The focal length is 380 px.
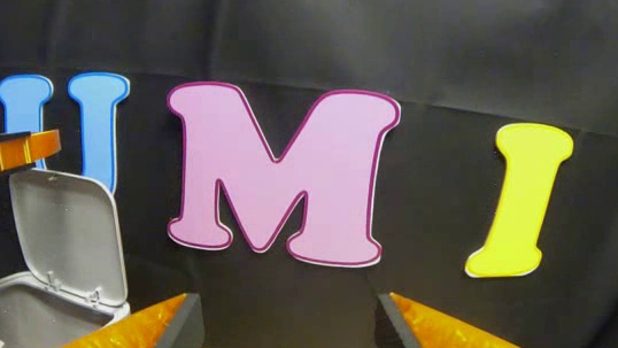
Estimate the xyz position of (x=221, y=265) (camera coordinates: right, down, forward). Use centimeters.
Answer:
(-14.6, 17.8, 59.0)

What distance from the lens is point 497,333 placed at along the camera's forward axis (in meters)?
0.59

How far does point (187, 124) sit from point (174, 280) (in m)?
0.33

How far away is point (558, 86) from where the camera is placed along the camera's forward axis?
1.620 feet

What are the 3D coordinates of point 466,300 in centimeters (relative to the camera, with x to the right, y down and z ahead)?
(28.2, 25.6, 57.4)

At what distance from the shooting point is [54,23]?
51.9 cm

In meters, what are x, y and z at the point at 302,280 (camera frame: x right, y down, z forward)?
(-0.008, 0.201, 0.584)

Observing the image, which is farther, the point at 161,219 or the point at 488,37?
the point at 161,219

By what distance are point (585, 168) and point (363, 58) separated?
44.7cm

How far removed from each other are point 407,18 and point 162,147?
44.7cm

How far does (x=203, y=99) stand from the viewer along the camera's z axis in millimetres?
522

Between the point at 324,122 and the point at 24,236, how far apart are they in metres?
0.47

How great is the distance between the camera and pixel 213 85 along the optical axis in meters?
0.52

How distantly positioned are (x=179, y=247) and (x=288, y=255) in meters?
0.19

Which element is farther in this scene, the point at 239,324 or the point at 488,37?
the point at 239,324

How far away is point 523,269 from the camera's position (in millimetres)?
551

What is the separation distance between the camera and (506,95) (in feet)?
1.64

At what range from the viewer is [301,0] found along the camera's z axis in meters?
0.50

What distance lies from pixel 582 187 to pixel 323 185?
0.47 meters

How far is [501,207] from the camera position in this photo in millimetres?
526
